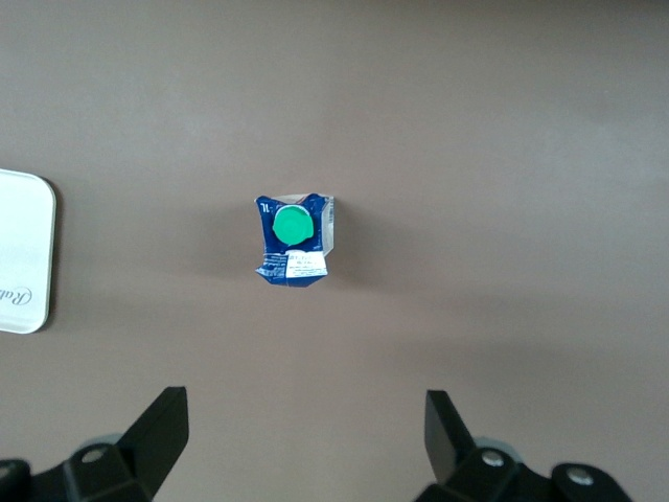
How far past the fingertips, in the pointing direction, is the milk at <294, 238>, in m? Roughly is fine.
0.18
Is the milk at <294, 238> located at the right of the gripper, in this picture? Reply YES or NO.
NO
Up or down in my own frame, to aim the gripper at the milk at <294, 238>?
up
